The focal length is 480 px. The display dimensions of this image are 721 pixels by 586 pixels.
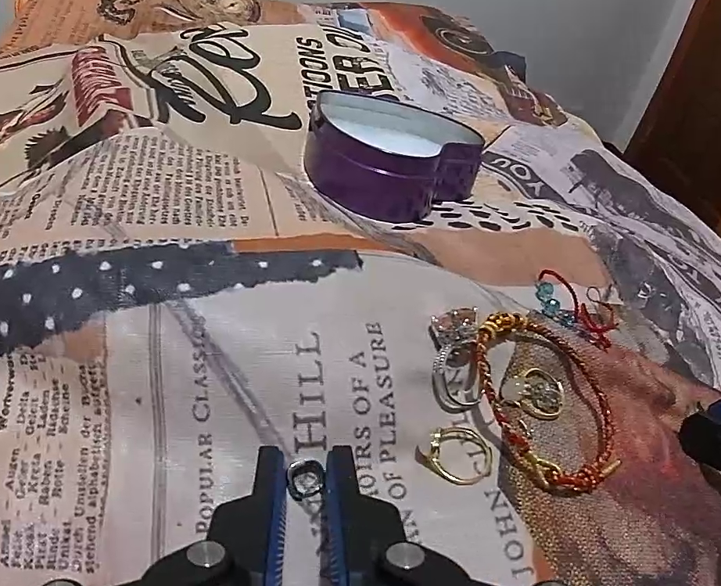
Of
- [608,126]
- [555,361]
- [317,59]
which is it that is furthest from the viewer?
[608,126]

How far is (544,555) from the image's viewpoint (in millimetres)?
111

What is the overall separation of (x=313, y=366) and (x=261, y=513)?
0.170 ft

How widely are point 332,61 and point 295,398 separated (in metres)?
0.328

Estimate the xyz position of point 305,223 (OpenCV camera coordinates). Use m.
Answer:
(-0.019, -0.025, 0.167)

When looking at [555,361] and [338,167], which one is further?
[338,167]

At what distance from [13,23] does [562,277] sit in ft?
2.064

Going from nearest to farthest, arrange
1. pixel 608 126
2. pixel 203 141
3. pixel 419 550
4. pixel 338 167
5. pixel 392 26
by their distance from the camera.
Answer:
pixel 419 550, pixel 338 167, pixel 203 141, pixel 392 26, pixel 608 126

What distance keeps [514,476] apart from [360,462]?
1.86 inches

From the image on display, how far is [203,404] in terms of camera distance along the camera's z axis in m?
0.121

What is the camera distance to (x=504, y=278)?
208 millimetres

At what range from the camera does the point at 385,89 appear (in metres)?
0.349

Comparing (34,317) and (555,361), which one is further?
(555,361)

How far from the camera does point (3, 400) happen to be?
0.108 meters

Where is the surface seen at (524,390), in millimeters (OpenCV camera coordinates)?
(56, 32, 155)

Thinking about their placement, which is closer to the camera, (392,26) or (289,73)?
(289,73)

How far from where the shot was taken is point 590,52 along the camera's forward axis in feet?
5.529

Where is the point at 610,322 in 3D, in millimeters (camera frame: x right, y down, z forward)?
(121, 11, 209)

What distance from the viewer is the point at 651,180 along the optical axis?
1.900 meters

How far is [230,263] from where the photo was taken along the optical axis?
144 millimetres

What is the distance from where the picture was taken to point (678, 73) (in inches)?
64.35

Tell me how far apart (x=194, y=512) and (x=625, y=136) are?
249.6 cm

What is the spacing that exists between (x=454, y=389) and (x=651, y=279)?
17.1 centimetres
